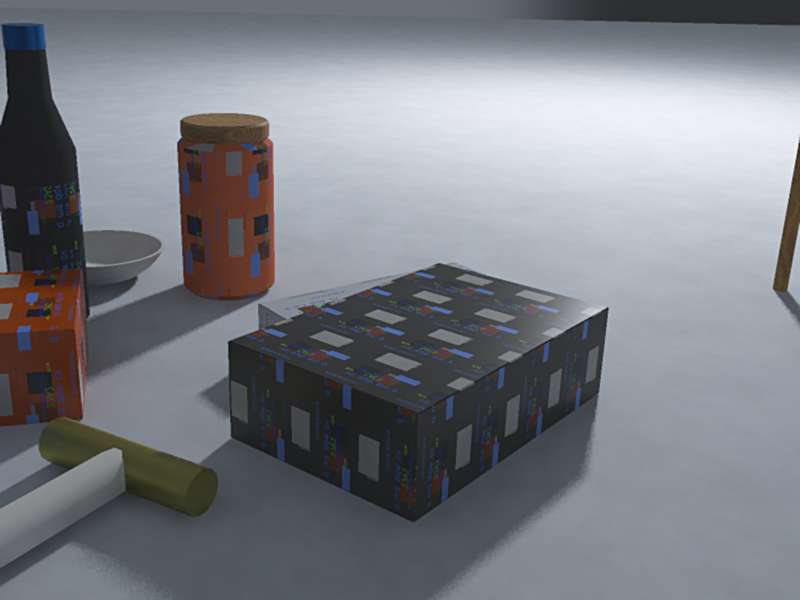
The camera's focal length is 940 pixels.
Find which of the jar near (226,205) and the hammer near (98,483) lies farther from the camera.
The jar
Which of the two, the bottle near (37,164) or the box near (415,382), is further from the camera?
The bottle
Is the spot at (426,553) more than 70 cm from where the picture was taken? Yes or no?
No
What's the distance from my viewpoint to the spot at (465,210)?
114.8 cm
Which of these two is further from the camera: the spot at (447,281), the spot at (267,175)?
The spot at (267,175)
